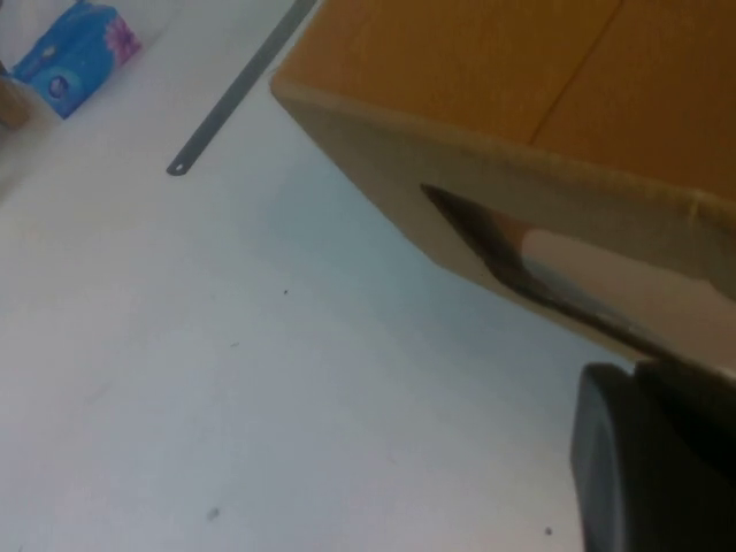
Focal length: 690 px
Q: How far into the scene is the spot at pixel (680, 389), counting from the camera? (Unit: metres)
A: 0.097 m
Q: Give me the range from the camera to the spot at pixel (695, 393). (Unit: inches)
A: 3.7 in
